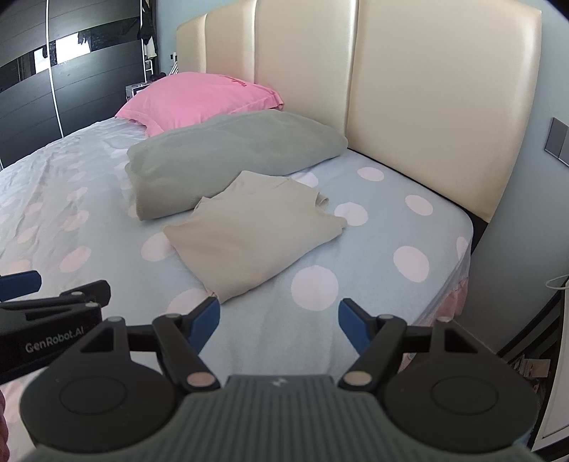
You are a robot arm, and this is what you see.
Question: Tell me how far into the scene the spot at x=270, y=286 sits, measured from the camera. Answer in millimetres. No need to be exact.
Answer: Depth: 369 millimeters.

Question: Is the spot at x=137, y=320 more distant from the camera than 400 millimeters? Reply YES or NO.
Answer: NO

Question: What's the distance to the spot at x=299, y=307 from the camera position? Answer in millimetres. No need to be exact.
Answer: It's about 342 millimeters away.

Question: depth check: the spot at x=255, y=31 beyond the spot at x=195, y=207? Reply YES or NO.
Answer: YES

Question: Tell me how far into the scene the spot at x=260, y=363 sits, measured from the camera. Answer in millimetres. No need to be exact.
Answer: I'd estimate 281 millimeters.

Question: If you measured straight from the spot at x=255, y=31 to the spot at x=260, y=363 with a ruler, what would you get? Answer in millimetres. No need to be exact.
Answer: Roughly 1078 millimeters in a straight line.

